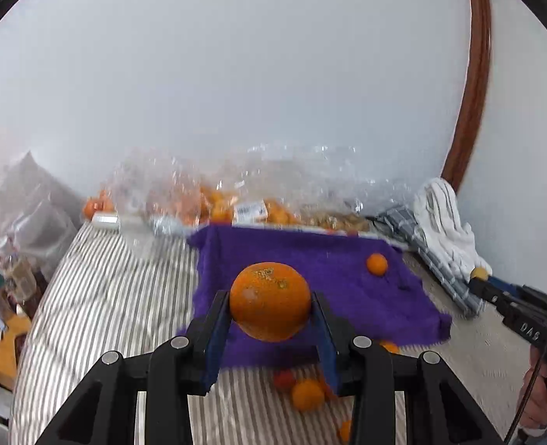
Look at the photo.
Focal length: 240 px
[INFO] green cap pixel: Green cap not visible.
[INFO] camera depth of the purple towel located at (313, 277): 352 mm.
[INFO] bed (x, y): (119, 296)
[INFO] depth of point (253, 313): 100 mm.
[INFO] small orange position in the image: (377, 264)
[INFO] point (250, 381) distance from viewpoint: 201 mm.
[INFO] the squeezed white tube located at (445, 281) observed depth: Can't see any squeezed white tube.
